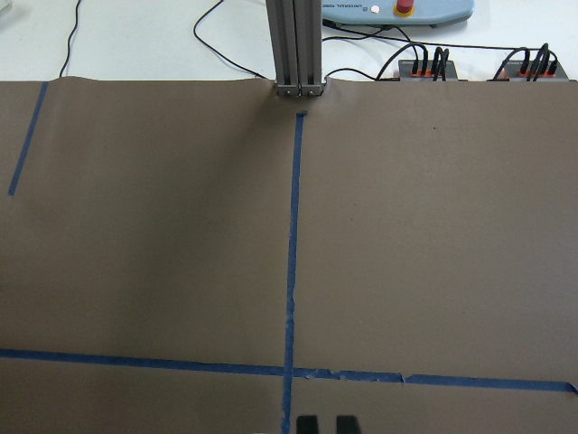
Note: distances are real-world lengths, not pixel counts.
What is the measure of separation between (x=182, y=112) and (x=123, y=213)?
0.17m

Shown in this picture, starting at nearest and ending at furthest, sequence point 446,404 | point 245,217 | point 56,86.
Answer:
point 446,404 < point 245,217 < point 56,86

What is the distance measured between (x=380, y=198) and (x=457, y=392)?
0.24m

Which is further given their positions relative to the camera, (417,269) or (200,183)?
(200,183)

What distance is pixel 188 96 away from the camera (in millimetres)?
618

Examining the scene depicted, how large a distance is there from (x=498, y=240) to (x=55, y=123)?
634 millimetres

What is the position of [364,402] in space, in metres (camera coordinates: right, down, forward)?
(0.081, 0.204, 0.455)

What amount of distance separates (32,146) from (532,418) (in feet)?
2.38

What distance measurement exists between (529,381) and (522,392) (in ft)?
0.05

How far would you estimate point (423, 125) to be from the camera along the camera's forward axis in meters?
0.57

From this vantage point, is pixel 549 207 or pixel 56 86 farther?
pixel 56 86

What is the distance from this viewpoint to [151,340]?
0.49 metres

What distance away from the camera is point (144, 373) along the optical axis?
0.48 meters

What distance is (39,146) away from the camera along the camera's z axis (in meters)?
0.60

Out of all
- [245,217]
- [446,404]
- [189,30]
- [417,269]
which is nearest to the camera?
[446,404]

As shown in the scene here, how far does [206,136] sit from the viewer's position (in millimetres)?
592

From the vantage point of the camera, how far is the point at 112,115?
615 mm

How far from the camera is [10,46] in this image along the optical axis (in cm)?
81.7

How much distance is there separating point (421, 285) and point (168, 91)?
45.0 centimetres

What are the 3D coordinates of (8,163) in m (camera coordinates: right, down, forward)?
(-0.405, -0.075, 0.598)

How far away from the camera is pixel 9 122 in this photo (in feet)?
2.05

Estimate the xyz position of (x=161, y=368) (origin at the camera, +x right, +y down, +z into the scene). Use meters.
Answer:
(-0.149, 0.176, 0.482)

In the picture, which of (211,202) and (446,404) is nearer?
(446,404)
